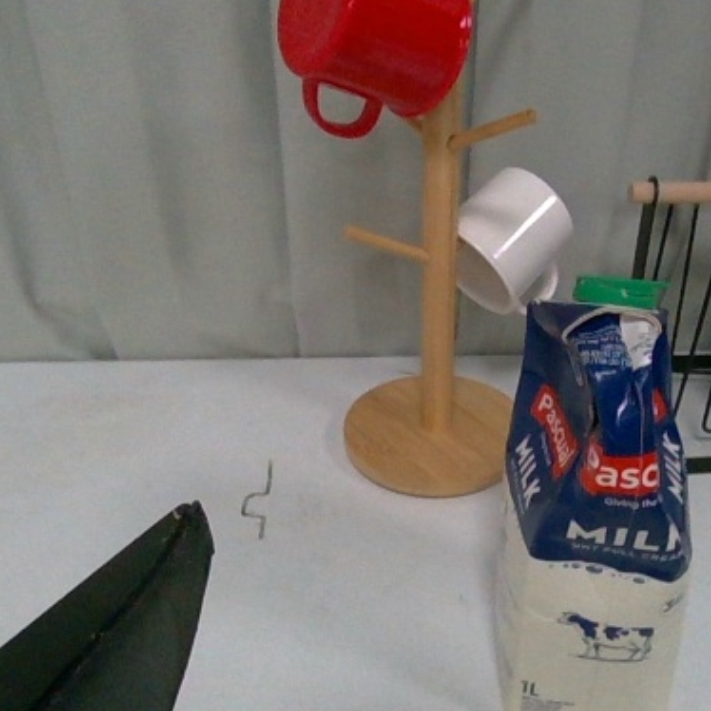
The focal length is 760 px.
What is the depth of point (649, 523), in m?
0.27
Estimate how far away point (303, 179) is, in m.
0.50
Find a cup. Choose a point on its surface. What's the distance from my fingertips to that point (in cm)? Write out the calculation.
Where the fingertips would meet: pixel (503, 512), depth ≈ 10.2 cm
Cup: pixel (371, 21), depth ≈ 32.9 cm
Ahead = object depth − fingertip depth = 32.9 − 10.2 = 22.7 cm
Right of the fingertips ≈ -3.7 cm
Down from the fingertips ≈ -16.5 cm
Straight-line distance = √(ahead² + right² + down²) = √(22.7² + (-3.7)² + (-16.5)²) = 28.3 cm
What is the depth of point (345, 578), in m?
0.42
